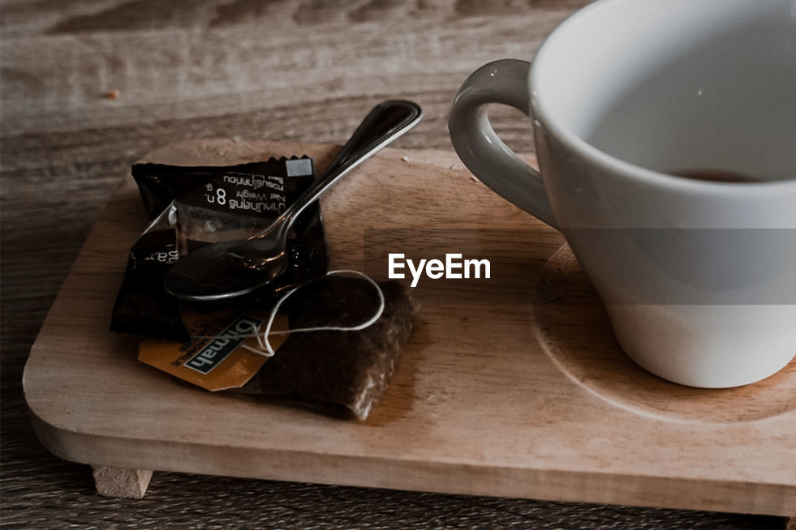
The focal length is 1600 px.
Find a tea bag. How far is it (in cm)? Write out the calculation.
Position in the image: (334, 350)
Edge pixels: (270, 396), (405, 288)
Apparent size = sqrt((405 - 270)^2 + (396 - 288)^2) = 173 px
Real size ≈ 4.4 cm
Distance = focal length * real size / apparent size = 1600 * 4.4 / 173 = 40.7 cm
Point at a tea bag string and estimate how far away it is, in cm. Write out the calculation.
Position in the image: (270, 320)
Edge pixels: (191, 337), (385, 296)
Apparent size = sqrt((385 - 191)^2 + (337 - 296)^2) = 198 px
Real size ≈ 5.1 cm
Distance = focal length * real size / apparent size = 1600 * 5.1 / 198 = 41.2 cm
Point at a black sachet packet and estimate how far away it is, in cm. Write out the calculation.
Position in the image: (206, 223)
Edge pixels: (112, 308), (311, 179)
Apparent size = sqrt((311 - 112)^2 + (308 - 179)^2) = 237 px
Real size ≈ 6.8 cm
Distance = focal length * real size / apparent size = 1600 * 6.8 / 237 = 45.9 cm
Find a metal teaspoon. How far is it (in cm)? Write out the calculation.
Position in the image: (271, 243)
Edge pixels: (178, 297), (415, 104)
Apparent size = sqrt((415 - 178)^2 + (297 - 104)^2) = 306 px
Real size ≈ 8.4 cm
Distance = focal length * real size / apparent size = 1600 * 8.4 / 306 = 43.9 cm
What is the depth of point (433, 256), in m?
0.456
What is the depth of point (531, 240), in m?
0.462
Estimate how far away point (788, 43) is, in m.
0.422
